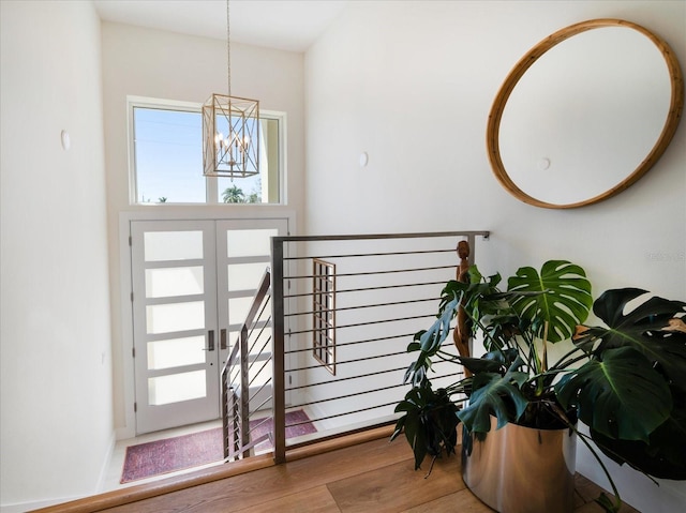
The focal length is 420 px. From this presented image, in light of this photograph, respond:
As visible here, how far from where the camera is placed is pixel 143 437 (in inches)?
178

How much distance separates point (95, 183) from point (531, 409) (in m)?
3.85

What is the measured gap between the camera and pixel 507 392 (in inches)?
49.5

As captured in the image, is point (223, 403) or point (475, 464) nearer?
point (475, 464)

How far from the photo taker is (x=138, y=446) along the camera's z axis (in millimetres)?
4371

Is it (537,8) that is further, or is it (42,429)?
(42,429)

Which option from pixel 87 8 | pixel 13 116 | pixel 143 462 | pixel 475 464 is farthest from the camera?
pixel 143 462

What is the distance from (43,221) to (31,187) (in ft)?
0.74

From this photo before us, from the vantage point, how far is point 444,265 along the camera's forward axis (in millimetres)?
2562

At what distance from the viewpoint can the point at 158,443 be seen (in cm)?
441

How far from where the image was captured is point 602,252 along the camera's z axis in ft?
5.29

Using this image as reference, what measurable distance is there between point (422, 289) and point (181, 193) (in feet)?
10.3

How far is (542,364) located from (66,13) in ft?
11.8

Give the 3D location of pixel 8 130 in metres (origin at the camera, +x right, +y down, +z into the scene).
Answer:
(-1.55, -0.58, 1.92)

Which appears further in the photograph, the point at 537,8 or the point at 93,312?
the point at 93,312

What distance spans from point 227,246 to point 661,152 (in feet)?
13.6

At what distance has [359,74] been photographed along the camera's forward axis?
137 inches

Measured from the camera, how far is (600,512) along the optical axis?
148 cm

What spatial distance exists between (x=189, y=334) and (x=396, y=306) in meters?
2.72

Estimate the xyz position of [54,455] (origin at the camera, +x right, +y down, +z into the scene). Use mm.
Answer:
(-1649, 1138, 2371)

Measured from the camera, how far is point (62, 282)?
2648 mm

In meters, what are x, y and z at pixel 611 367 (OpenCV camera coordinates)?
(0.72, 0.30, 1.12)

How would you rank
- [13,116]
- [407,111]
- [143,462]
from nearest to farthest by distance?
[13,116] < [407,111] < [143,462]
